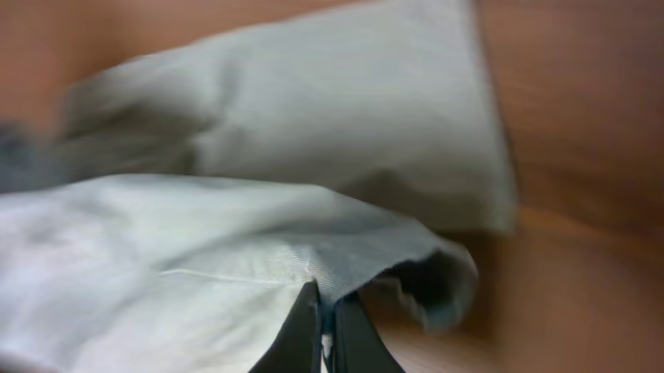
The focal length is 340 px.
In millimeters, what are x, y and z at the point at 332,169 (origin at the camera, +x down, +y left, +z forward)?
(-15, -3, 316)

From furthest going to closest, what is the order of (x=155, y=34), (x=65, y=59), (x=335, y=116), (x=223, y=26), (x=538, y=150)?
(x=65, y=59)
(x=155, y=34)
(x=223, y=26)
(x=335, y=116)
(x=538, y=150)

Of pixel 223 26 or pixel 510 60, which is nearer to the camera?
pixel 510 60

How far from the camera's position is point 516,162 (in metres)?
0.260

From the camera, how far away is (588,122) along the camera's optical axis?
24.9cm

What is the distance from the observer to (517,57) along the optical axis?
0.280m

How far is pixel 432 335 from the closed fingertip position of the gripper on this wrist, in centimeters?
19.0

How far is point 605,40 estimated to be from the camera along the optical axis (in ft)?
0.849

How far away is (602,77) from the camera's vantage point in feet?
0.830

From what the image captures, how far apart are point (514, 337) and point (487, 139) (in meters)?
0.149

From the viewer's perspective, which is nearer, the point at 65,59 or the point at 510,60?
the point at 510,60

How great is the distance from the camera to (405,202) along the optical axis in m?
0.282

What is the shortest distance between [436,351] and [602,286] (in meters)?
0.119

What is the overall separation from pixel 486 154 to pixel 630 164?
9.2cm

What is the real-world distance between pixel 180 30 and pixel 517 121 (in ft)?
1.414

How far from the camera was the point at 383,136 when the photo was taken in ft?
1.002

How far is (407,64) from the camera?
31.6 centimetres

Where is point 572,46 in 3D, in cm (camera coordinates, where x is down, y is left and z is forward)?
(-11.1, -19.5, 26.6)

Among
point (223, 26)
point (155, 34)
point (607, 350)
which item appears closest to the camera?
point (607, 350)

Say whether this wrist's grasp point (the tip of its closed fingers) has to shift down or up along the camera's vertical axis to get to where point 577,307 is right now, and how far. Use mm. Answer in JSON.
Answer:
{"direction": "down", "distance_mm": 47}

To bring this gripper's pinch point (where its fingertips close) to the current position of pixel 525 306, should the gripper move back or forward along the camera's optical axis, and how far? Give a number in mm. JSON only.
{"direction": "forward", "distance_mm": 139}

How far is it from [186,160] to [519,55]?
34.6 cm

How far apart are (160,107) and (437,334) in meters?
0.400

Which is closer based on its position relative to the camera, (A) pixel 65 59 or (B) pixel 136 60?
(B) pixel 136 60

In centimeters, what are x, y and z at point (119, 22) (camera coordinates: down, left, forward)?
(-25.3, 32.4, 51.6)

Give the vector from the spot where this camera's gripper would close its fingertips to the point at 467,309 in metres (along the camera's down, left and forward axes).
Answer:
(0.057, -0.102, 0.152)

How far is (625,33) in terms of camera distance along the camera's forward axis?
0.255 m
